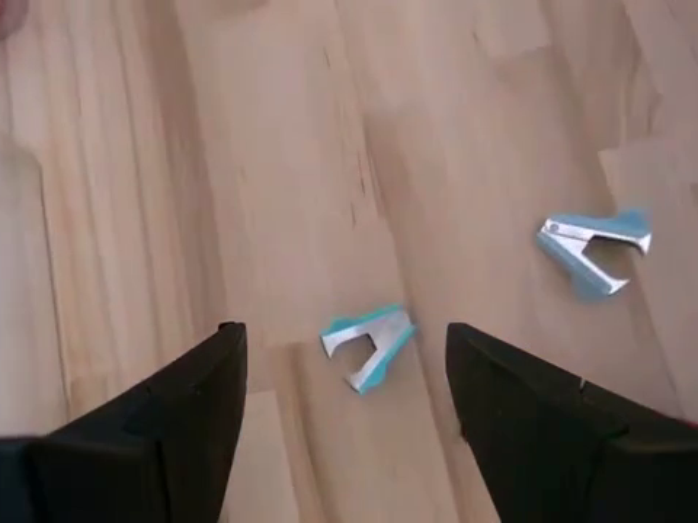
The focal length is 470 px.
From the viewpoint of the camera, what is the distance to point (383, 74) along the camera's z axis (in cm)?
32.7

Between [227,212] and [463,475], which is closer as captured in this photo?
[463,475]

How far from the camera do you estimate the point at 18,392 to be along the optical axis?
0.30 metres

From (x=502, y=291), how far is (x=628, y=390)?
0.09 meters

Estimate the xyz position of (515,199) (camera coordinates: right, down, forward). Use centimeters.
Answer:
(10.5, -3.9, 31.0)

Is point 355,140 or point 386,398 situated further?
point 355,140

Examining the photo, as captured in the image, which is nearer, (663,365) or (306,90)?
(663,365)

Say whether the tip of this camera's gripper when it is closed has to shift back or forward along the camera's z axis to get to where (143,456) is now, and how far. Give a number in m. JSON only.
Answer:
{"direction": "back", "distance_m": 0.057}

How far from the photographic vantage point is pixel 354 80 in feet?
1.07

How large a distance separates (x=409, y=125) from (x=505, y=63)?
7.7 cm

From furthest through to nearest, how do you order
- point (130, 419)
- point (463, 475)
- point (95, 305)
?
point (95, 305) > point (463, 475) > point (130, 419)

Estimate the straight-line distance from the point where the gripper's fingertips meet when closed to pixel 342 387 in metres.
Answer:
0.19

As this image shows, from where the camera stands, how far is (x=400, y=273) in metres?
0.30

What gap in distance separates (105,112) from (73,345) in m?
0.17

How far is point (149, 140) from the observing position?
12.84 inches

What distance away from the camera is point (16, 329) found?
1.005ft

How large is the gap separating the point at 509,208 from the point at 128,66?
0.29 metres

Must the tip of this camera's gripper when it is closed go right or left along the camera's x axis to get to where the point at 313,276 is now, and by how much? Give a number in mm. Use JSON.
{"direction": "left", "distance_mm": 24}

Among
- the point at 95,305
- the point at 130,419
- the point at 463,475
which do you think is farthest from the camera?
the point at 95,305

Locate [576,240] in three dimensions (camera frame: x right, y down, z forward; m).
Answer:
(0.133, -0.012, 0.289)

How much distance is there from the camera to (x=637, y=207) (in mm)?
307

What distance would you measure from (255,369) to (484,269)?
15.8 cm

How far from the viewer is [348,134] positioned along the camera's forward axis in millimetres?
321

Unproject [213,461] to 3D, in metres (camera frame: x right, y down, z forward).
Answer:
(-0.023, 0.034, 0.079)

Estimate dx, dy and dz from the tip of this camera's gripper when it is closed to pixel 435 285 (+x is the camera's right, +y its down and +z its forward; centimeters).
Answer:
(5.3, -0.5, 19.2)

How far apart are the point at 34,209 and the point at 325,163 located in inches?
8.39

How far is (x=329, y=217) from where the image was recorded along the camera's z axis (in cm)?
31.2
